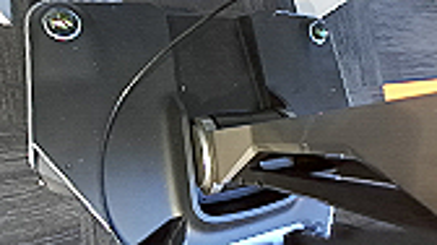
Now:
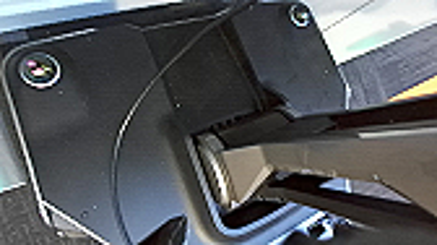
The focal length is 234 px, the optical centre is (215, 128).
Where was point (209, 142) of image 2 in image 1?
[204, 124]
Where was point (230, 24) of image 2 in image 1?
[249, 25]
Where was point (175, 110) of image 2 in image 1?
[179, 92]
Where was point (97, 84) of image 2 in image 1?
[111, 49]
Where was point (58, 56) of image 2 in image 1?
[82, 16]
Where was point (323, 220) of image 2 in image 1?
[302, 232]
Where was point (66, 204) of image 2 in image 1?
[54, 152]
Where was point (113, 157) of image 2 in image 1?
[108, 119]
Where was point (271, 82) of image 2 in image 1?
[278, 87]
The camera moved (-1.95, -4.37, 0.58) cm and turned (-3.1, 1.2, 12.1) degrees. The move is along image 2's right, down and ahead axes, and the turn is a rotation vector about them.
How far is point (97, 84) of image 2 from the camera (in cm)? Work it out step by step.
Match in image 1: (111, 49)
Lens distortion: small
Without the rotation = (111, 49) rotated by (3.1, -1.2, -12.1) degrees = (87, 59)
Parallax in y = 59 - 84 = -25 px
Pixels from centre = 59 - 128 = -69 px
Depth = (focal length × move down - pixels from centre × move ahead) / parallax = (234 × (-4.37) - (-69) × 0.58) / (-25) = (-1022.58 - (-40.02)) / (-25) = -982.56 / (-25) = 39.3 cm
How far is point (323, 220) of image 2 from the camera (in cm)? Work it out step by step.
Match in image 1: (302, 232)
Lens distortion: small
Without the rotation = (302, 232) rotated by (3.1, -1.2, -12.1) degrees = (313, 197)
Parallax in y = 197 - 220 = -23 px
Pixels from centre = 197 - 128 = 69 px
Depth = (focal length × move down - pixels from centre × move ahead) / parallax = (234 × (-4.37) - 69 × 0.58) / (-23) = (-1022.58 - 40.02) / (-23) = -1062.6 / (-23) = 46.2 cm
